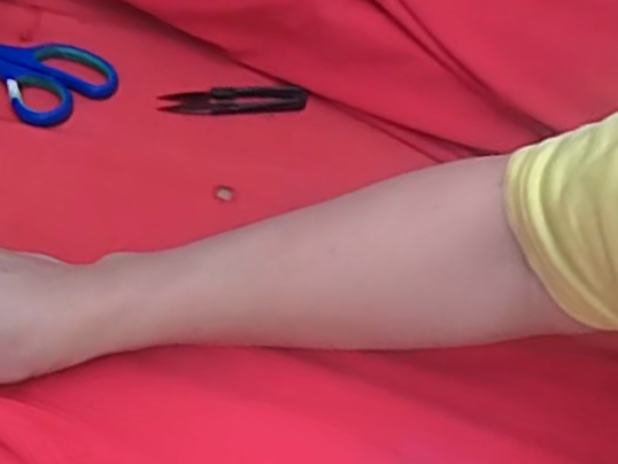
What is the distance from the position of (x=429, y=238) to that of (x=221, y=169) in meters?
0.19

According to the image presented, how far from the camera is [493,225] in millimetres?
345

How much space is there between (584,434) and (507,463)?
0.04m

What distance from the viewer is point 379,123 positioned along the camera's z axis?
0.54 meters

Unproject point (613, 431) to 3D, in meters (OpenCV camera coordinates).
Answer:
(0.153, 0.100, 0.416)

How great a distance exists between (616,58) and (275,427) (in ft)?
1.05

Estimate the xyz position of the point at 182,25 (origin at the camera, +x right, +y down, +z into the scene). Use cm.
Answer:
(-9.1, -14.8, 55.0)

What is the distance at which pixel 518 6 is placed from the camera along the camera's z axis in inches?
20.31

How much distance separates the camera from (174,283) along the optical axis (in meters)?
0.37

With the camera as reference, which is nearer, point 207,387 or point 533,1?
point 207,387

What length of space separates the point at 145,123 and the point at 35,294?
184mm

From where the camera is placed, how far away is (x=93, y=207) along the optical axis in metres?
0.47

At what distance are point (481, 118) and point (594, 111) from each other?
6.7cm

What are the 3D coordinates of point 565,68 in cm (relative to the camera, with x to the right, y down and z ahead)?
(16.3, -10.5, 50.8)

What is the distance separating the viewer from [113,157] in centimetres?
49.0

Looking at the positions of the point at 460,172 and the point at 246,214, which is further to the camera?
the point at 246,214

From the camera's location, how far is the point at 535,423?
416 mm

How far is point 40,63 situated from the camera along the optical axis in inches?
20.58

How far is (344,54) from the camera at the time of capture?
531 mm

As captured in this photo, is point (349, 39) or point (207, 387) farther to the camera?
point (349, 39)

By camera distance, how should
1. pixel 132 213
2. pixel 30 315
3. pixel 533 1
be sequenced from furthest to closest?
pixel 533 1 → pixel 132 213 → pixel 30 315

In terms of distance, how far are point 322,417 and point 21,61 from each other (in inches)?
12.63

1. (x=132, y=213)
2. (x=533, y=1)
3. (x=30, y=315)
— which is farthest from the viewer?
(x=533, y=1)
